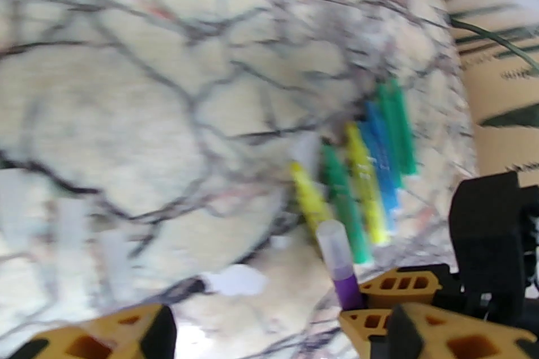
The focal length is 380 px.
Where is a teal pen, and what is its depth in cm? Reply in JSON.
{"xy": [408, 165], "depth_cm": 40.8}
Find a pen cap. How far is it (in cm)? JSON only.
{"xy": [332, 239], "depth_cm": 20.0}
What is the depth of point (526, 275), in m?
0.141
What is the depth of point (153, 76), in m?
0.205
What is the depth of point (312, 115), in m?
0.304
